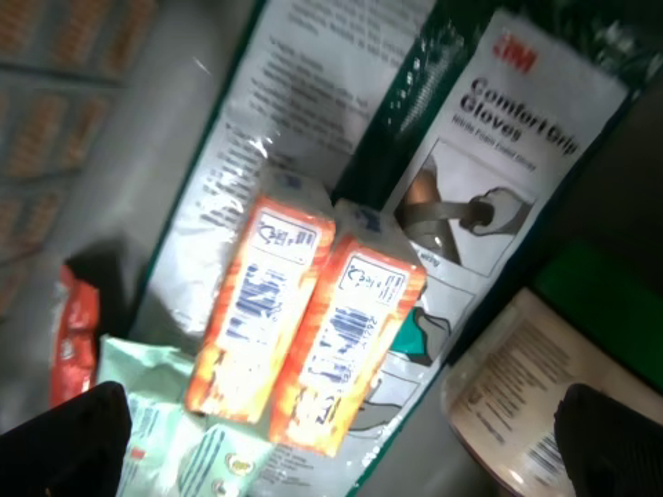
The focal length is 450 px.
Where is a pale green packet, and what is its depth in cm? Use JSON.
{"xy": [195, 456], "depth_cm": 18.3}
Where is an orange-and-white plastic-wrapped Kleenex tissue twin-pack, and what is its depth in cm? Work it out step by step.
Location: (285, 246)
Edges: (223, 284), (301, 313)
Size in pixels = sqrt((301 - 223)^2 + (313 - 284)^2) = 83 px
Real size ≈ 2.4 cm
Depth = focal length * real size / size in pixels = 450 * 2.4 / 83 = 13.0 cm
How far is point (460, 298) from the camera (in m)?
0.187
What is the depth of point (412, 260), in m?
0.128
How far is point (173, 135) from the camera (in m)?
0.167
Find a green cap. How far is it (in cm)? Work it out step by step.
Location: (629, 322)
Edges: (610, 353), (653, 295)
Size in pixels = sqrt((653 - 610)^2 + (353 - 295)^2) = 72 px
Real size ≈ 2.4 cm
Depth = focal length * real size / size in pixels = 450 * 2.4 / 72 = 15.0 cm
